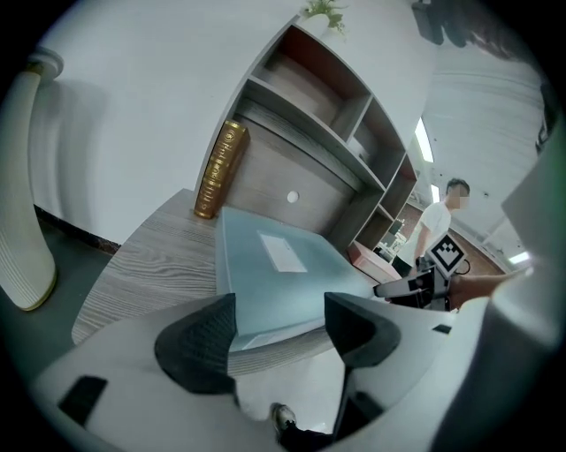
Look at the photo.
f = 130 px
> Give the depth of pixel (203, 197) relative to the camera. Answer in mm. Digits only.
265
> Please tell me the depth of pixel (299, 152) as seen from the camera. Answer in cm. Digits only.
42.6
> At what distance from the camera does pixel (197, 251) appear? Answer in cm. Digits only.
20.2
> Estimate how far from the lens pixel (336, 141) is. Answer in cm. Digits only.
32.4
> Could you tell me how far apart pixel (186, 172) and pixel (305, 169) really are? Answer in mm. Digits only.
411
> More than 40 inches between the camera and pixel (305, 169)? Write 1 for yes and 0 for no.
0
